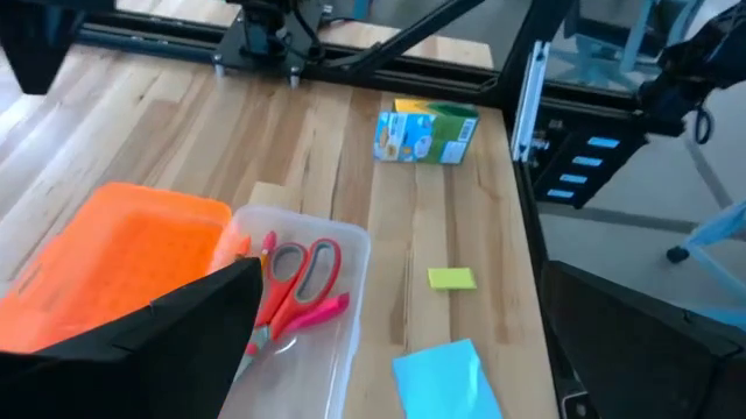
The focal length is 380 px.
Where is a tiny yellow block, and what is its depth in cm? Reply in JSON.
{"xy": [449, 278], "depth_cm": 38.6}
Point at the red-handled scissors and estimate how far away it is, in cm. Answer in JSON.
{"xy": [296, 269], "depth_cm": 35.9}
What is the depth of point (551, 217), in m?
1.666
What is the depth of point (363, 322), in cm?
35.3
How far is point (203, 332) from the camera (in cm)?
7.5
